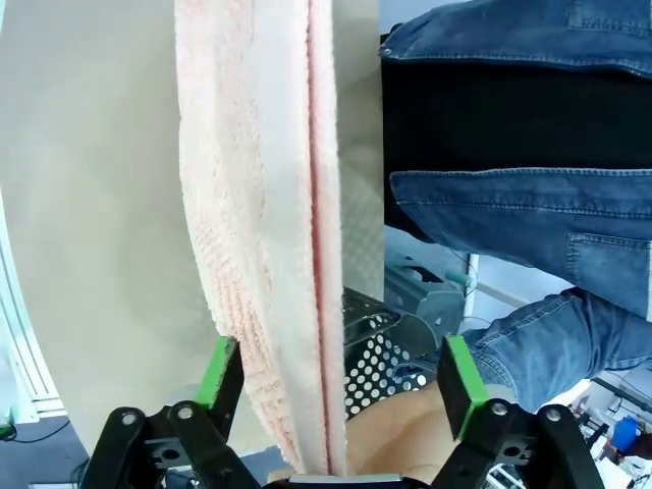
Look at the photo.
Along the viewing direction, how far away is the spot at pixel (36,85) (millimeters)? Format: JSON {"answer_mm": 347}
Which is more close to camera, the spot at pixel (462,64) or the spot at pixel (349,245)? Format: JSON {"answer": "spot at pixel (462,64)"}
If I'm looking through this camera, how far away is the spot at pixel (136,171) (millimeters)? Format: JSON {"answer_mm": 444}
